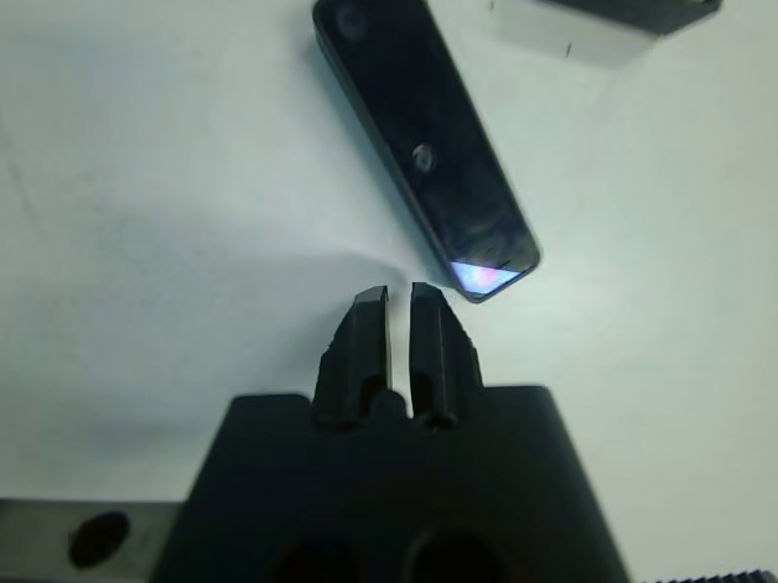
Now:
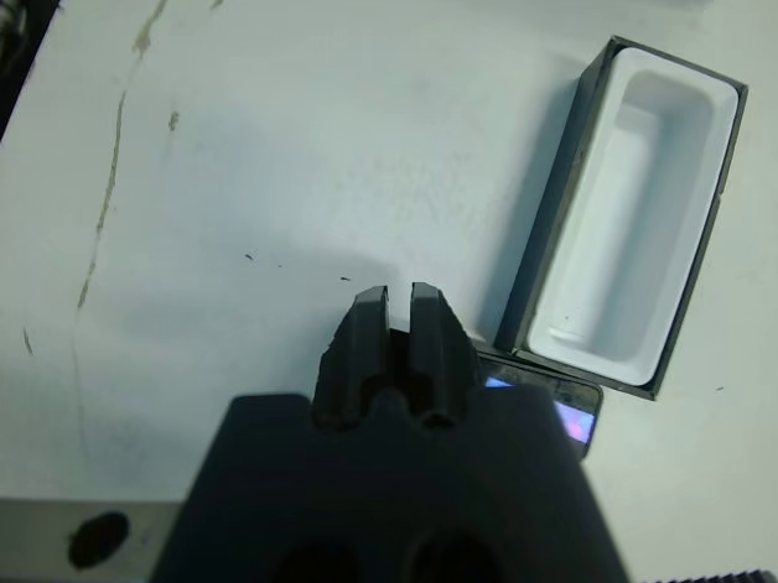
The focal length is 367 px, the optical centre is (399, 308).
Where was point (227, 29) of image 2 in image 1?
out of view
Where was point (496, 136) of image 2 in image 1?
out of view
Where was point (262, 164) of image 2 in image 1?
out of view
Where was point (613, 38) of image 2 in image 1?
out of view
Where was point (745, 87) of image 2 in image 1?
out of view
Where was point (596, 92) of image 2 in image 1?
out of view
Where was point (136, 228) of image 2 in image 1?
out of view
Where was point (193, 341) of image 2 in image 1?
[134, 43]
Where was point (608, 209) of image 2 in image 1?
out of view
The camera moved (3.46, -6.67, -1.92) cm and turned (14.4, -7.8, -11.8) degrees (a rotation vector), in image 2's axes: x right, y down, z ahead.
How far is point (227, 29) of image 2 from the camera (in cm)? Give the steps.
In image 1: out of view, so can't triangulate
Depth by eye ≈ 13.6 cm
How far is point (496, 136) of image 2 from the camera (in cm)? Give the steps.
In image 1: out of view, so can't triangulate
Depth by eye ≈ 13.6 cm
